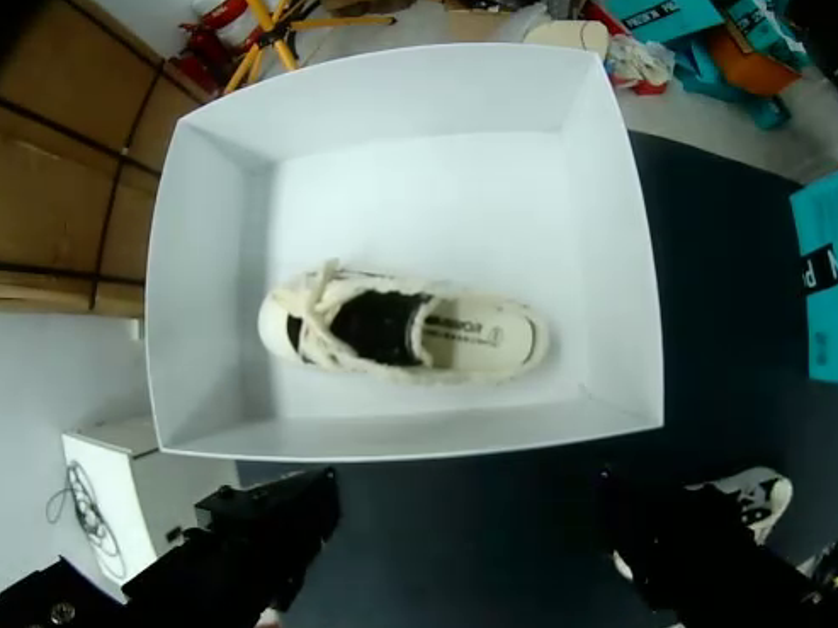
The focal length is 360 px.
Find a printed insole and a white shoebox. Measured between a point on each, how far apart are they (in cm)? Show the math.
Printed insole: at (468, 334), depth ≈ 31.6 cm
White shoebox: at (464, 164), depth ≈ 33.6 cm
Difference in the image plane ≈ 17.7 cm
Depth difference = 33.6 − 31.6 = 2.0 cm
Total distance = √(difference in the image plane² + depth difference²) = √(17.7² + 2.0²) = 17.8 cm
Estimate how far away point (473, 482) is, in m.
0.34
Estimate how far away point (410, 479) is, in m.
0.34
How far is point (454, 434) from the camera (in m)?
0.25
